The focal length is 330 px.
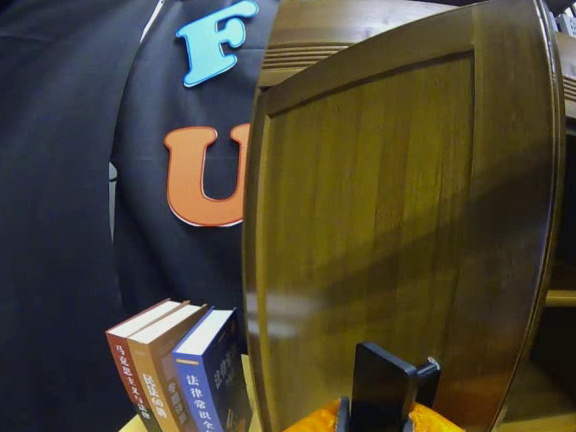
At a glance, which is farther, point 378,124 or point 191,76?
point 191,76

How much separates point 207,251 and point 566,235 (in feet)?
2.62

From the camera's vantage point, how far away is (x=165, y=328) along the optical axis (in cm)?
38.9

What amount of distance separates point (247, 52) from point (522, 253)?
2.831 feet

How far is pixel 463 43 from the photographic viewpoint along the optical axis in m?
0.11

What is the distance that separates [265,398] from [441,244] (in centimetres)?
32.0

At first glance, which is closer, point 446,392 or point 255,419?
point 446,392

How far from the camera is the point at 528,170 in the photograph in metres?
0.09

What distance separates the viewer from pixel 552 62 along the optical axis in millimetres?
75

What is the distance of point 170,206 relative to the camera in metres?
0.79

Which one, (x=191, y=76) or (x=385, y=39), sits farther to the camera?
(x=191, y=76)

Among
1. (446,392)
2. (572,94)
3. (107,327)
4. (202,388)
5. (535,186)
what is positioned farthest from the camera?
(107,327)

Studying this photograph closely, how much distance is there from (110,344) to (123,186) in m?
0.56

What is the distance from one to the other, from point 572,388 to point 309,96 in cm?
67.2

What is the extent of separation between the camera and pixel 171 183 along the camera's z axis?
790mm

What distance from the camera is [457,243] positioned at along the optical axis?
11.5 centimetres

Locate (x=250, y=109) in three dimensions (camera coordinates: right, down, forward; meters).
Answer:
(-0.106, -0.297, 0.755)

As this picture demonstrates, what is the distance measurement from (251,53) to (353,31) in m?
0.57

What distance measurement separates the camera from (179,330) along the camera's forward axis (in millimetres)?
410

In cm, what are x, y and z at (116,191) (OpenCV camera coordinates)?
(-48.2, -9.2, 79.6)

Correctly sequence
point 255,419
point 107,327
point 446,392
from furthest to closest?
point 107,327 → point 255,419 → point 446,392

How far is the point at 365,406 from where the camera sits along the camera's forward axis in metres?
0.11

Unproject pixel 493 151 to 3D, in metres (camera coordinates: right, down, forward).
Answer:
(0.075, -0.031, 0.102)
